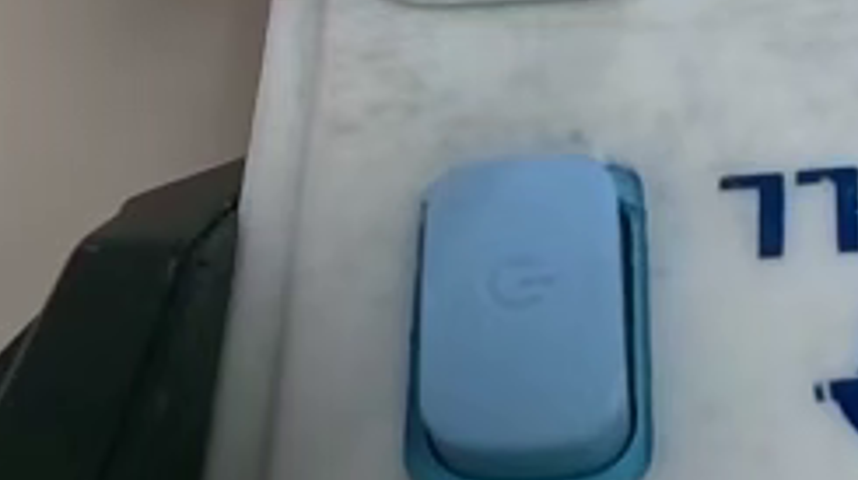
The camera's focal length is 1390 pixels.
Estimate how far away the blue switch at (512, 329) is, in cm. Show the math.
Physical span: about 1.2 cm
Endpoints: (414, 329), (642, 329)
Span in the image = 642 - 414 = 228 px
Depth = focal length * physical span / span in the image = 1390 * 1.2 / 228 = 7.3 cm
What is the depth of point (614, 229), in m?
0.076
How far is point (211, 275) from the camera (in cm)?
8.1
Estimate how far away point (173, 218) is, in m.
0.085
